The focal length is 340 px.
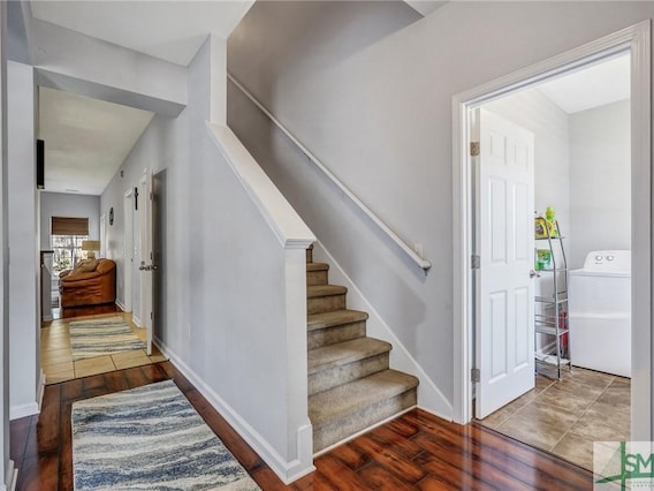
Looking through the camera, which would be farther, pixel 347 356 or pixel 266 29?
pixel 266 29

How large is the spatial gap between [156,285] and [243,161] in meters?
2.35

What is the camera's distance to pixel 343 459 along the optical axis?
5.83 ft

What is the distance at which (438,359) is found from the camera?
85.8 inches

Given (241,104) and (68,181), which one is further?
(68,181)

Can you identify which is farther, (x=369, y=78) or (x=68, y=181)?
(x=68, y=181)

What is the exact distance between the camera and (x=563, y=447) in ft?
5.91

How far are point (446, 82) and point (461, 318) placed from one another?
1.48m

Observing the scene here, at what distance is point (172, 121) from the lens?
3.31m

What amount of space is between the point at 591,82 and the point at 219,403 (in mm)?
4143

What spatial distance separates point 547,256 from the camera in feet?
10.9

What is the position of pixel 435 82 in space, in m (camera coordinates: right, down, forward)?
(0.71, -1.05, 2.15)

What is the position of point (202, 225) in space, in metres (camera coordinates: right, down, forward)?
(-0.94, -0.15, 2.61)

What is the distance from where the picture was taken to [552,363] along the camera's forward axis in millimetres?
2865

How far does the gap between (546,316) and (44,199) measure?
11.7m

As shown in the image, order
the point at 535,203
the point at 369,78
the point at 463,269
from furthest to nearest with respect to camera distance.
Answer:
1. the point at 535,203
2. the point at 369,78
3. the point at 463,269

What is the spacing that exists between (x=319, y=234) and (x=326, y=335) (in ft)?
3.50

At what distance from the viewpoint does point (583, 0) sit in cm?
150

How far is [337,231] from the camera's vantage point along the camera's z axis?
9.77 ft

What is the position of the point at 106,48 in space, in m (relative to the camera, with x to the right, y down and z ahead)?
(-1.65, -1.47, 2.61)

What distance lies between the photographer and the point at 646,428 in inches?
53.1

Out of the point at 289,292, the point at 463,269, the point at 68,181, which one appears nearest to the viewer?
the point at 289,292

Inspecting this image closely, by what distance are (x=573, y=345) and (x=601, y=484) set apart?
1832 mm
